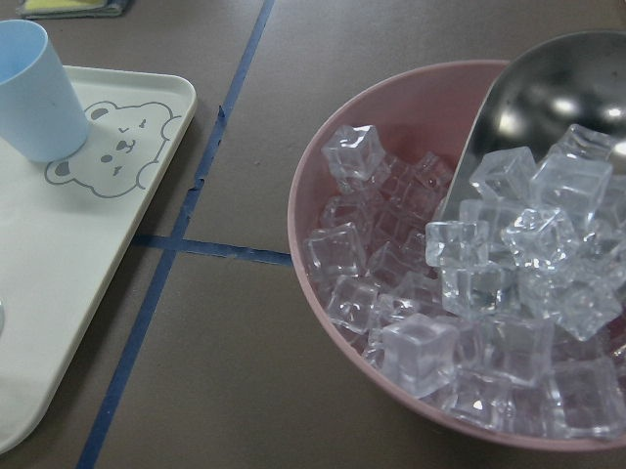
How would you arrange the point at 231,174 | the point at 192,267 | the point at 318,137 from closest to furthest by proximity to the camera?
the point at 318,137, the point at 192,267, the point at 231,174

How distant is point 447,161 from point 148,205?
0.696 ft

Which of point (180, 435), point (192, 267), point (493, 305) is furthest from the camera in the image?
point (192, 267)

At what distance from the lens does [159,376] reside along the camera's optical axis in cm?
27.2

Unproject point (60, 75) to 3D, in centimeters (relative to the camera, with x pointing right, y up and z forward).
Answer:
(-18.6, 11.9, 33.4)

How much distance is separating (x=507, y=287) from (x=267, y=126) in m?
0.260

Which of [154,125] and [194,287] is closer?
[194,287]

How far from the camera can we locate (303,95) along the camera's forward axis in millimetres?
392

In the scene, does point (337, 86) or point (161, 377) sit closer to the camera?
point (161, 377)

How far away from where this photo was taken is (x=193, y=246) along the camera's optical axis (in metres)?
0.319

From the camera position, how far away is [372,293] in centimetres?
22.5

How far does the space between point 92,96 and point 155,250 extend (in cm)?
18.4

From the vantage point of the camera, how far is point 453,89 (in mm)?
262

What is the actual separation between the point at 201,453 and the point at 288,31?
0.373 metres

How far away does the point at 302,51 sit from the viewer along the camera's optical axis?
42.2cm

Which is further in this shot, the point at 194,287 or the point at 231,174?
the point at 231,174

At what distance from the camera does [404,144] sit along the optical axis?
0.277 meters

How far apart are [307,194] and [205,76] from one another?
24.1 centimetres

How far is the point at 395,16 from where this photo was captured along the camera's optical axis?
44.2 centimetres

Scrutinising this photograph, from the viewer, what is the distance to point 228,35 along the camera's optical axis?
44.3 centimetres

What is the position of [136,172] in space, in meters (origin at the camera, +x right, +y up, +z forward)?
(-0.139, 0.051, 0.356)

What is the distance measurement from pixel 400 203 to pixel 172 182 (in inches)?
7.14

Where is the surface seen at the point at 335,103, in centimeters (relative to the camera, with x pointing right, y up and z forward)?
(1.9, 11.3, 38.4)
